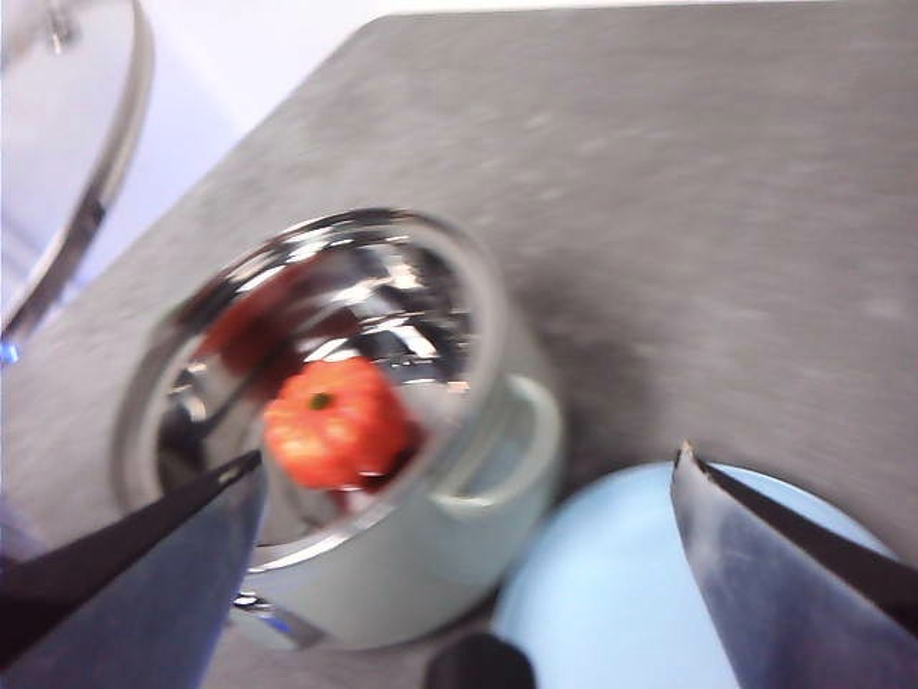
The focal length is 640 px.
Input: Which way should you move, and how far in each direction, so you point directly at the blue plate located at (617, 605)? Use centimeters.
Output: 7.9 centimeters to the right / 18.3 centimeters down
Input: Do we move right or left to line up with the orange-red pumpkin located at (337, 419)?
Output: left
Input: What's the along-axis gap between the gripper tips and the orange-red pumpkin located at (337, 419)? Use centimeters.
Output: 20.1 centimeters
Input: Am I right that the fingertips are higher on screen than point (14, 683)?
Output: yes
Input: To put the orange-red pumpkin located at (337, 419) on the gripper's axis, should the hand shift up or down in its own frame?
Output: down
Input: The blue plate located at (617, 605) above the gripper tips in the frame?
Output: no
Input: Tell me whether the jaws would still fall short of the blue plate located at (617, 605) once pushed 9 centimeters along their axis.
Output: yes
